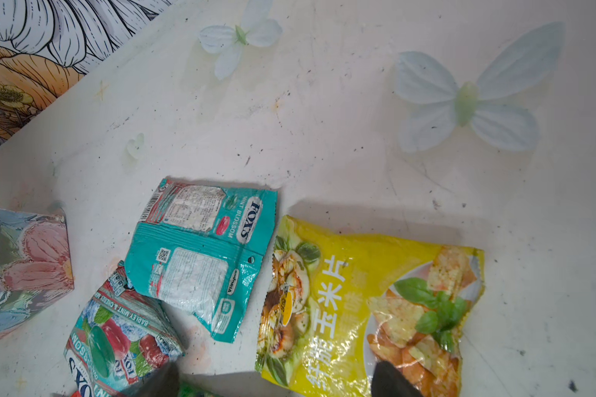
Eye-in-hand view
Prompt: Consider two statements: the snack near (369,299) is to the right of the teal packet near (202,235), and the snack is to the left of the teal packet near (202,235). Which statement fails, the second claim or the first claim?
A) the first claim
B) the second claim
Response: B) the second claim

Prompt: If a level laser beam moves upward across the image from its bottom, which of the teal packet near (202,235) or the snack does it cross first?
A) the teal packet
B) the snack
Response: B) the snack

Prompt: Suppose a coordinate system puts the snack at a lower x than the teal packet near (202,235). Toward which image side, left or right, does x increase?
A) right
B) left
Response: B) left

